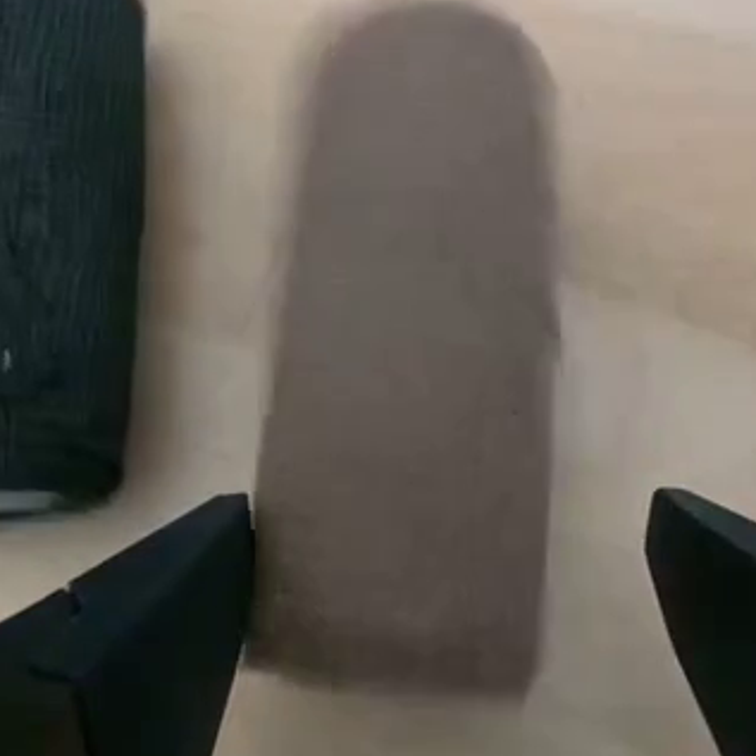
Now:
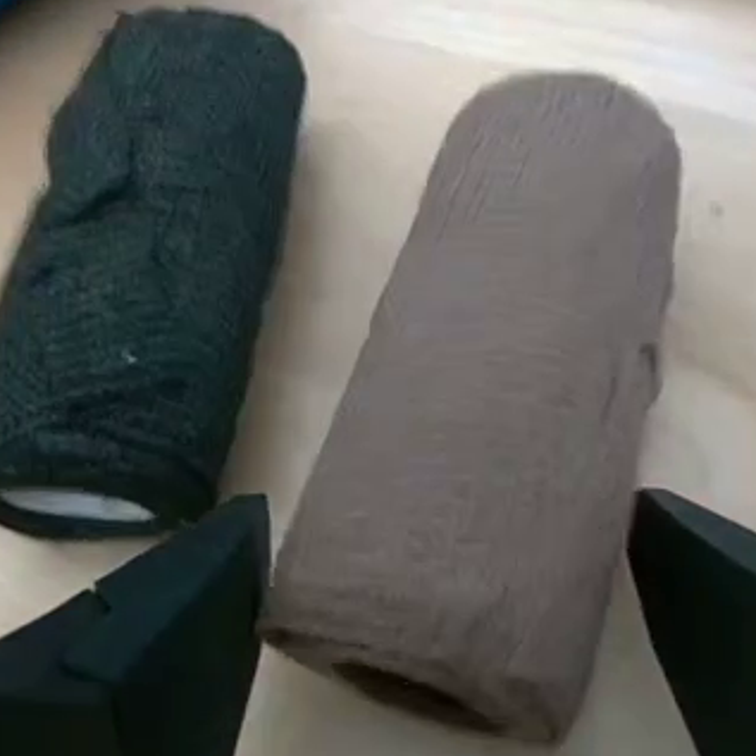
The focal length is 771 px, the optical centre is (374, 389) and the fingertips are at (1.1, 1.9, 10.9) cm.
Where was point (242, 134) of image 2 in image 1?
[81, 90]
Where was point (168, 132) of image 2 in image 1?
out of view
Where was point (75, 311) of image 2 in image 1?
out of view
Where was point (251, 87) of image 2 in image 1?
[82, 30]
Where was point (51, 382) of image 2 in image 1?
out of view
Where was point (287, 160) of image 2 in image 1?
[138, 111]
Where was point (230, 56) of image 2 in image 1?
out of view
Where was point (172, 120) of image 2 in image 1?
[1, 82]
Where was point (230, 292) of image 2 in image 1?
[98, 271]
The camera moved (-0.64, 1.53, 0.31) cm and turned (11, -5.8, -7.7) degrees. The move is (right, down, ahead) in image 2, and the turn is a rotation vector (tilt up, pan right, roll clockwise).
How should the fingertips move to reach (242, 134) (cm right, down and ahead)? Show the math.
In image 1: (81, 90)
Lens distortion: small
Without the rotation = (81, 90) rotated by (-11, 5.8, 7.7) degrees = (210, 228)
Parallax in y = 228 − 134 = 94 px
Pixels from centre = 228 − 389 = -161 px
Depth = (focal length × move down − pixels from centre × move ahead) ÷ parallax = (771 × 1.53 − (-161) × 0.31) ÷ 94 = (1179.63 − (-49.91)) ÷ 94 = 1229.54 ÷ 94 = 13.1 cm
Right of the camera = (x − centre x) × depth ÷ focal length = (242 − 374) × 13.1 ÷ 771 = -2.2 cm
Down from the camera = (y − centre y) × depth ÷ focal length = (134 − 389) × 13.1 ÷ 771 = -4.3 cm
Offset = (right, down, depth) − fingertips = (-2.2, -4.3, 13.1) − (1.1, 1.9, 10.9) = (-3.3, -6.2, 2.2) cm
Is that point where the fingertips would close? no
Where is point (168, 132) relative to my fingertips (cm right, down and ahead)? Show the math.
In image 1: out of view, so can't triangulate
Depth ≈ 13.1 cm
Right of the camera = (x − centre x) × depth ÷ focal length = (168 − 374) × 13.1 ÷ 771 = -3.5 cm
Down from the camera = (y − centre y) × depth ÷ focal length = (132 − 389) × 13.1 ÷ 771 = -4.4 cm
Offset = (right, down, depth) − fingertips = (-3.5, -4.4, 13.1) − (1.1, 1.9, 10.9) = (-4.6, -6.3, 2.2) cm
Is that point where the fingertips would close? no
